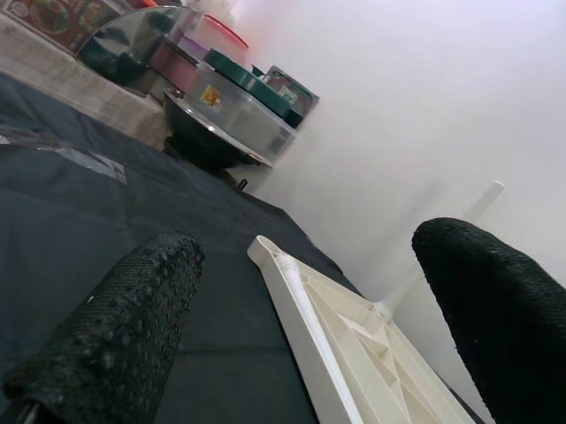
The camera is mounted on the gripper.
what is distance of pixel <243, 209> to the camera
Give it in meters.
approx. 0.861 m
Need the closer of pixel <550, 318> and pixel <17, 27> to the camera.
pixel <550, 318>
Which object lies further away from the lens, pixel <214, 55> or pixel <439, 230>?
pixel <214, 55>
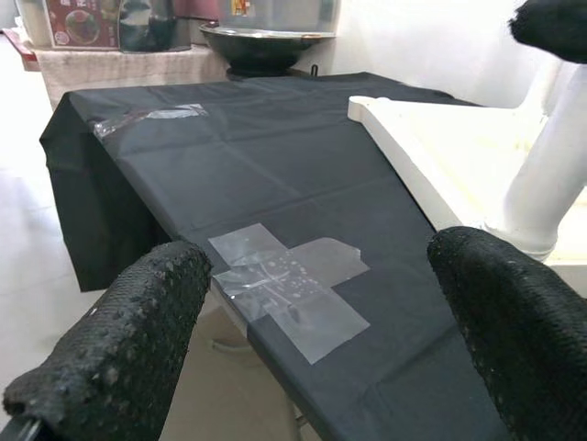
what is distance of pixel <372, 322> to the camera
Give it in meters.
approx. 0.266 m
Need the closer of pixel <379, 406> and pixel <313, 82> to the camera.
pixel <379, 406>
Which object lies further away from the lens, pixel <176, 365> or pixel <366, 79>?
pixel <366, 79>
